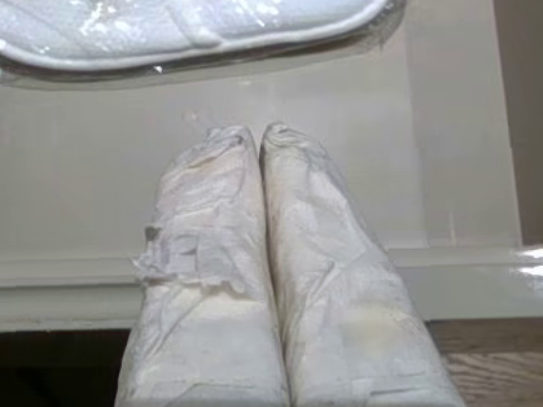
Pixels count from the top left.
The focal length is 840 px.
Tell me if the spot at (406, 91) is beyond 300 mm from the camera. yes
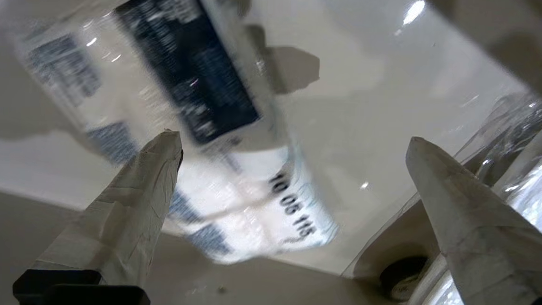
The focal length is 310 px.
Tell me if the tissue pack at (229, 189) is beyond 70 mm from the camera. yes
